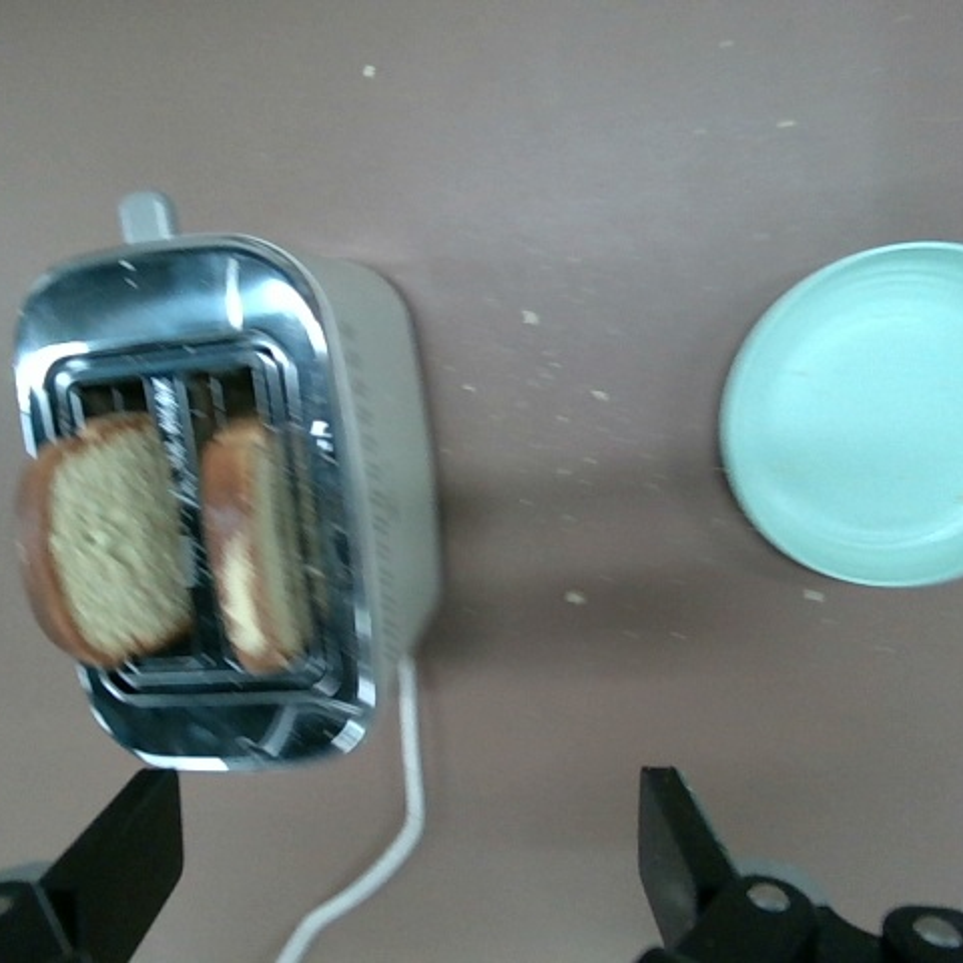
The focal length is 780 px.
What's the straight-line gap from fingertip to the pale green plate located at <913, 412>, in millimeters?
Answer:
421
